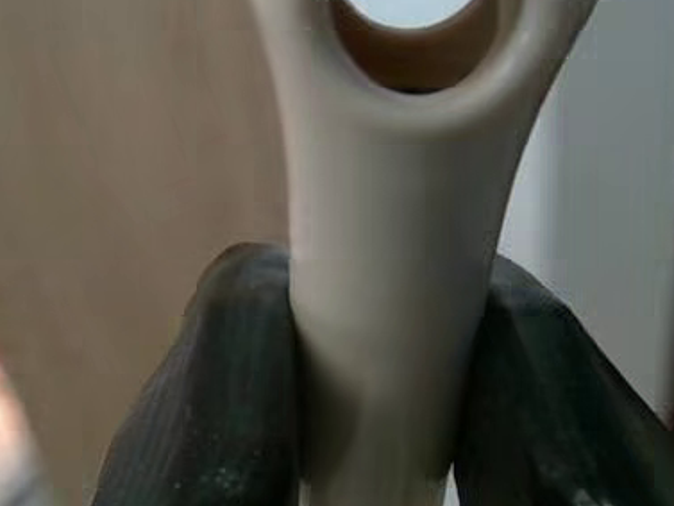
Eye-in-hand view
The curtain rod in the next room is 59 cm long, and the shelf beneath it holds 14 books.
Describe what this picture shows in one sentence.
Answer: A close-up of a smooth, pale grey or beige piece with a rounded hole near its top, held between two dark gripper fingers against a blurry brown and grey background.
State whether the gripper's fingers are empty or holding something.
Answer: Holding something
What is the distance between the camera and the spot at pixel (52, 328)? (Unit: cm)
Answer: Roughly 90.0 cm from the viewpoint.
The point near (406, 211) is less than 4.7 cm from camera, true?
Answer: No.
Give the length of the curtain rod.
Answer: The curtain rod is 59 cm long.
